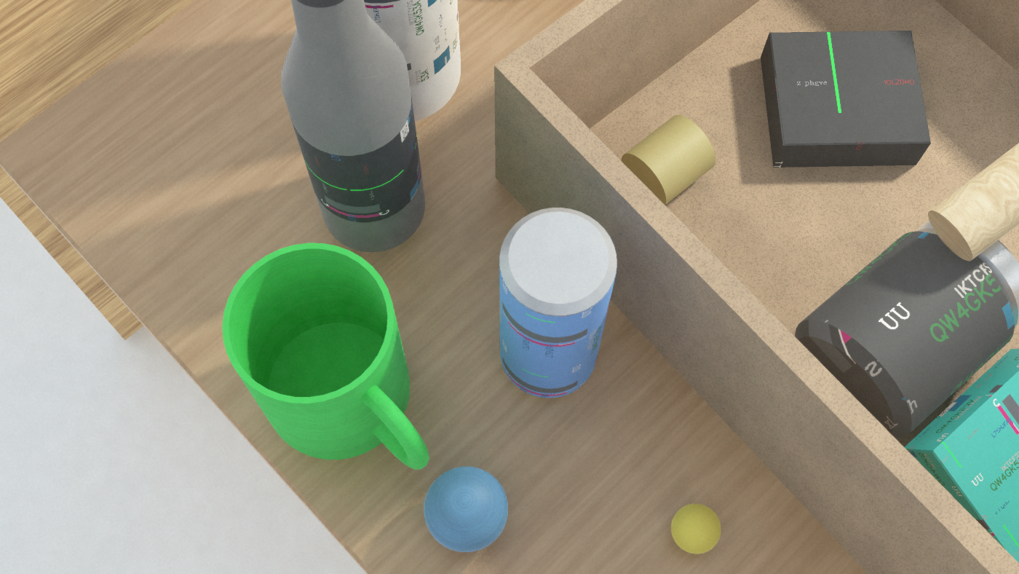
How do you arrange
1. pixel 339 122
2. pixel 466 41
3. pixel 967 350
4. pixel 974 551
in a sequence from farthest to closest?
pixel 466 41
pixel 967 350
pixel 339 122
pixel 974 551

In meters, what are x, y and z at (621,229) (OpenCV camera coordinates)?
(0.055, -0.028, 0.592)

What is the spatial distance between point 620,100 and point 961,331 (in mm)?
239

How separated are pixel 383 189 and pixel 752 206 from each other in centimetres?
21.9

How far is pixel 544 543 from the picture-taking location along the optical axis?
2.041 ft

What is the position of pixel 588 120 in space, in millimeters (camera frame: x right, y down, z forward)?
(46, -97, 700)

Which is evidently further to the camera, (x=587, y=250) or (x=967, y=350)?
(x=967, y=350)

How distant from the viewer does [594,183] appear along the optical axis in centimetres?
58.2

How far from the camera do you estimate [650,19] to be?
0.649m

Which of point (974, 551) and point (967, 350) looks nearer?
point (974, 551)

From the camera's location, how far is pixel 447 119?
0.717 m

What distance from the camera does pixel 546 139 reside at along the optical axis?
59.7 centimetres

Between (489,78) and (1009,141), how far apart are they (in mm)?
311

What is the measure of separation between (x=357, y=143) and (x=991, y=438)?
1.126ft

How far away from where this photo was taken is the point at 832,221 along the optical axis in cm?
68.9

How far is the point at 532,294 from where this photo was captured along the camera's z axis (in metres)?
0.530

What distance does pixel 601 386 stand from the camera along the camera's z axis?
2.147ft
